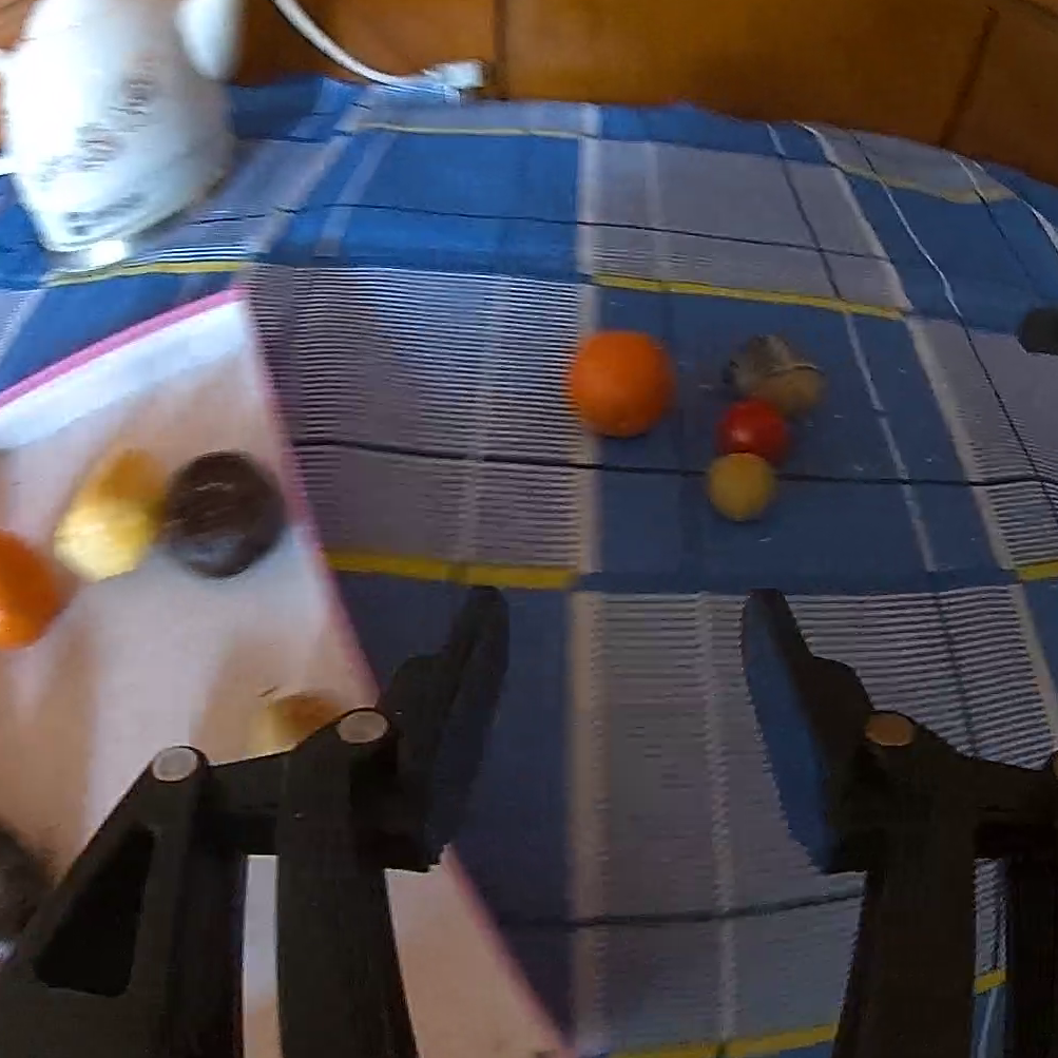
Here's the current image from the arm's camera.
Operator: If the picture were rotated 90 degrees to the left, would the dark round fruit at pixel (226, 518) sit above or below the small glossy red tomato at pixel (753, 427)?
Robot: Below
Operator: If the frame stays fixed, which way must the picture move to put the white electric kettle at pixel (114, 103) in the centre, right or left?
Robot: Right
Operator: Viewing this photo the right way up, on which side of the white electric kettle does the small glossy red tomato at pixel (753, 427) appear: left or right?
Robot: Right
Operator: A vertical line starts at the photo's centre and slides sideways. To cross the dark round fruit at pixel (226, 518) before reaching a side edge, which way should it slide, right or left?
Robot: Left
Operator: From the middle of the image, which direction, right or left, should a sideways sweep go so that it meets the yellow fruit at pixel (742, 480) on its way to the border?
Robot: Right
